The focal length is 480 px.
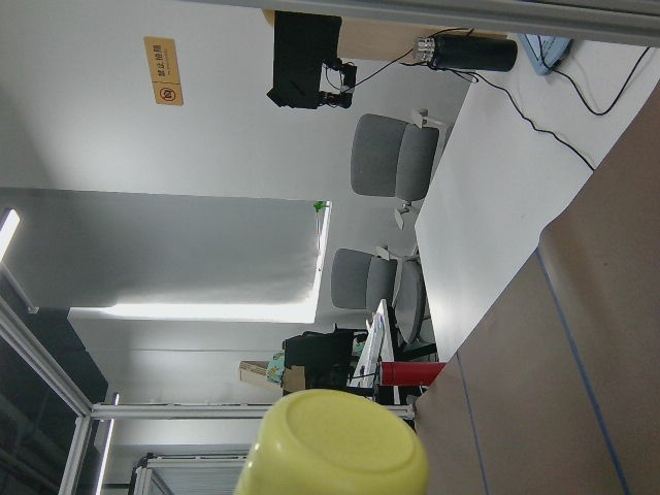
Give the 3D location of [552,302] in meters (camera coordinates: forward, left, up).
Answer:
(0.730, -0.338, -0.087)

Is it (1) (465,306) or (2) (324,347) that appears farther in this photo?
(2) (324,347)

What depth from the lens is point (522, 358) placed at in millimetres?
811

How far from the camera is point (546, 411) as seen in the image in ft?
2.416

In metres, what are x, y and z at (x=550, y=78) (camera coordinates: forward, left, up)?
(0.939, -0.432, 0.330)

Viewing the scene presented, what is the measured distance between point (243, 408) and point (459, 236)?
2.572 feet

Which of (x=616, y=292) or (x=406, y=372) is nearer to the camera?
(x=616, y=292)

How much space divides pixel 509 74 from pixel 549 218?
0.386 m

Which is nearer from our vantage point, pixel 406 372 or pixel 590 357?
pixel 590 357

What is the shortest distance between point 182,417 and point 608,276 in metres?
1.143

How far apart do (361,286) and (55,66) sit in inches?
87.26

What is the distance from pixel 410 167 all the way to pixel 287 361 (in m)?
1.155

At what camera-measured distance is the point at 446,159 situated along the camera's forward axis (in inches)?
59.38

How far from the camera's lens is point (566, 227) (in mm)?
697

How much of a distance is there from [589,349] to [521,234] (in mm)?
426

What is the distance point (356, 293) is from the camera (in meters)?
3.255

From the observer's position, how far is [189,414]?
1331mm

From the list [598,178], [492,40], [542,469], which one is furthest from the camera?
[492,40]

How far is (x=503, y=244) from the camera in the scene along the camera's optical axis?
1106mm

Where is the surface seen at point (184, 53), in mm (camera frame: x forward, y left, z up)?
(2554, 788, 1034)

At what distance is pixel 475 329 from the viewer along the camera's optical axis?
99.8 cm

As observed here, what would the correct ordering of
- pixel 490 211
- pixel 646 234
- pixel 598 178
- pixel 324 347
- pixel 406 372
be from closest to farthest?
pixel 646 234 < pixel 598 178 < pixel 490 211 < pixel 406 372 < pixel 324 347

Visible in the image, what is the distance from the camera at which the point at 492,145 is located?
1186 mm
